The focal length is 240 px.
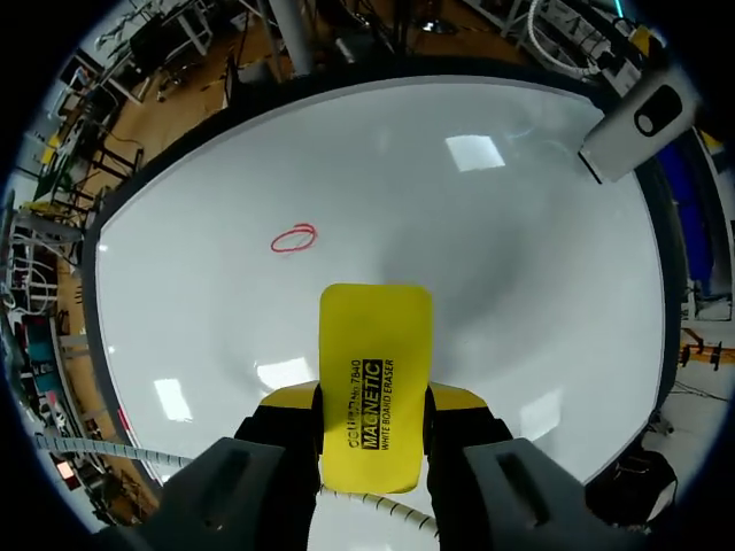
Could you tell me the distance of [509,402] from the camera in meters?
0.170

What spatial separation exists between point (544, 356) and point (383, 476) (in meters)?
0.177

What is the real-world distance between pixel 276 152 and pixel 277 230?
0.261 ft

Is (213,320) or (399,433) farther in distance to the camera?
(213,320)

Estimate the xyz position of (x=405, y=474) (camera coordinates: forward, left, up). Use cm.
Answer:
(8.1, -1.4, -8.5)

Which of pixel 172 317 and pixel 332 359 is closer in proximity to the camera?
pixel 332 359

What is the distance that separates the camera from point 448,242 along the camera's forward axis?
181 millimetres

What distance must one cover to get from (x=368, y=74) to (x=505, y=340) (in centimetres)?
30.2

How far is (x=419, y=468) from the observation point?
0.082m

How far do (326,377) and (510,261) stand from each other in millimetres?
168

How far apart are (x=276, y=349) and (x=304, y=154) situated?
16.9 cm

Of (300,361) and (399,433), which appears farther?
(300,361)

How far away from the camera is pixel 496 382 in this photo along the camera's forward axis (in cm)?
17.2

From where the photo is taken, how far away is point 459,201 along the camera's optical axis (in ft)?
0.598

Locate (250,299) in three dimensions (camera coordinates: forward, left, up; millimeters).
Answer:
(182, 101, -15)

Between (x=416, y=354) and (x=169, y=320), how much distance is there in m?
0.246

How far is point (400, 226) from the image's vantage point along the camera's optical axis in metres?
0.182

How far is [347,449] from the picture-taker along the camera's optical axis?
83 mm

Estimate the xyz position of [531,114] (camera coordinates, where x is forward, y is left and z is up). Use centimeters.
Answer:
(18.7, -18.5, 19.5)

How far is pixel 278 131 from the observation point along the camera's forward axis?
0.629 ft

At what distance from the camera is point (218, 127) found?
200 millimetres
